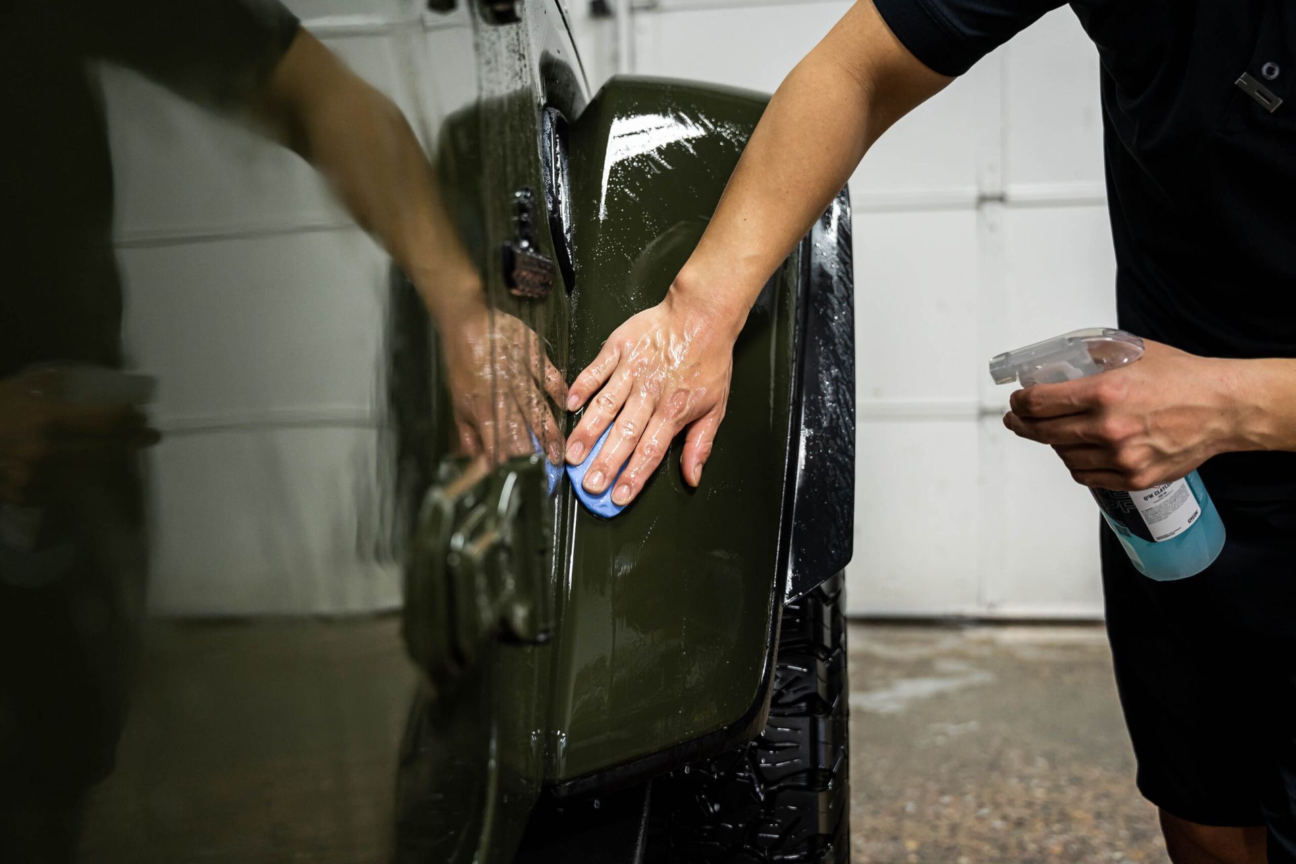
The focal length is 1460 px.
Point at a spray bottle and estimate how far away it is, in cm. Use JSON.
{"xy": [1138, 514], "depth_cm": 117.0}
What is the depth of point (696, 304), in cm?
114.9
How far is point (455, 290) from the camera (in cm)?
85.2
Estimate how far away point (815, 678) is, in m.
1.271
